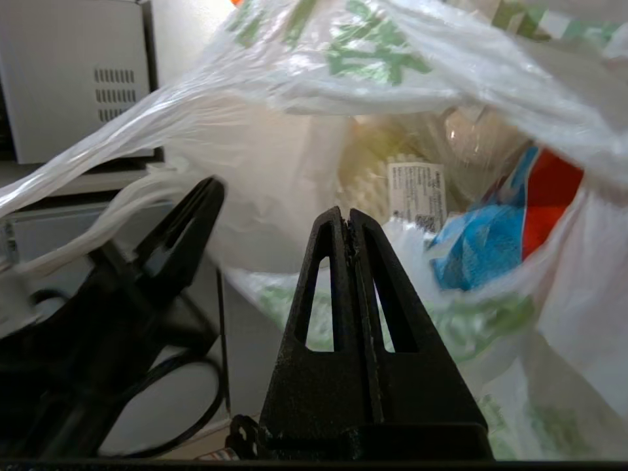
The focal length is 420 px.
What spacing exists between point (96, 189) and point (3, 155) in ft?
1.153

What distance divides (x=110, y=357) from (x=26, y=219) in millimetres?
591

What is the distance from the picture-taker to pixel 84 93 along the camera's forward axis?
811 millimetres

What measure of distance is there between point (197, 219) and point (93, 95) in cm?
71.9

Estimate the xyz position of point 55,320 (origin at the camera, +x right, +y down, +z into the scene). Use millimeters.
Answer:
(-148, 48, 242)

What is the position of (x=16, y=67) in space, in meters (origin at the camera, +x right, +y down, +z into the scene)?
(-0.518, -0.294, 0.734)

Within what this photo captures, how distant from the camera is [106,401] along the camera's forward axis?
0.254 metres

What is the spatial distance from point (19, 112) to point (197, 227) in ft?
2.347

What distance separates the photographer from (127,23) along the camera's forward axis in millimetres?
814

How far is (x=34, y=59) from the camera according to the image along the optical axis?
74.6cm

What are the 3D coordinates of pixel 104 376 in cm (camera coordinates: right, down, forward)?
(-12.1, 8.1, 24.5)

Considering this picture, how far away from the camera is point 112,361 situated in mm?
242

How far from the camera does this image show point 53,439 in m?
0.246

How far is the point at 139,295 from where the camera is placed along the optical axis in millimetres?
241

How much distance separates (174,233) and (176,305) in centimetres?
4.3

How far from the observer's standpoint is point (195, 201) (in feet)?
0.859

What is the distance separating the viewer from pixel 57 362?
0.244 m
